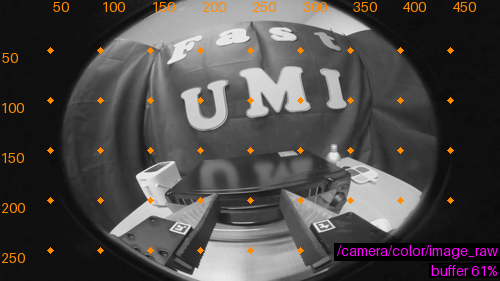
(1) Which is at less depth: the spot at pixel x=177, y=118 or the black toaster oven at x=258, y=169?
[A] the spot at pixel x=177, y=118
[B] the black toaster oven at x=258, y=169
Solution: [B]
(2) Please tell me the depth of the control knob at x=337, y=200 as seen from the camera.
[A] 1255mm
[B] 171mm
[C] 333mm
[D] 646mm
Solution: [B]
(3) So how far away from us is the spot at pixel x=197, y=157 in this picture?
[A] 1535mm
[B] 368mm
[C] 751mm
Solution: [C]
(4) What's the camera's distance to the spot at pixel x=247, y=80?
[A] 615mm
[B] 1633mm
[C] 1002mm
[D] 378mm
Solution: [A]
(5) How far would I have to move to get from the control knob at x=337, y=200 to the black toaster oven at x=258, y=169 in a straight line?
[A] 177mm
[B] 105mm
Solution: [A]
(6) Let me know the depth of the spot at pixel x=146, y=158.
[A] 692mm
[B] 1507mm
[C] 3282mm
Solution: [A]
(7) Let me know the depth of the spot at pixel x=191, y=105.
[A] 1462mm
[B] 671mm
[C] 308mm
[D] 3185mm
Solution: [B]
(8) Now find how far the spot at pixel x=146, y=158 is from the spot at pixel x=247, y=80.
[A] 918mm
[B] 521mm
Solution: [A]
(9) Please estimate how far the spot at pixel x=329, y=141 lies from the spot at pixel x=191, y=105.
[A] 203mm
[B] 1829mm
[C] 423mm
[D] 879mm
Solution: [D]
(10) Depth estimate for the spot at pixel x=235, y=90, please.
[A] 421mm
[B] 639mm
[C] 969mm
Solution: [B]
